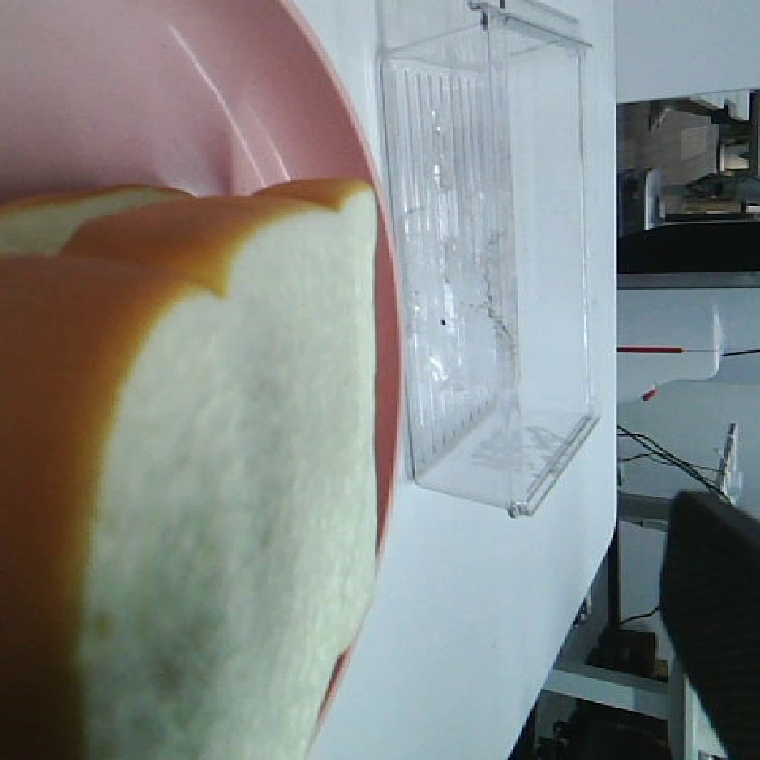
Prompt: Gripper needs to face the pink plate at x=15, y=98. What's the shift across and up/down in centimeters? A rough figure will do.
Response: Left: 7 cm / up: 6 cm.

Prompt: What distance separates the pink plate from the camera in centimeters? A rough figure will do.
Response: About 15 cm.

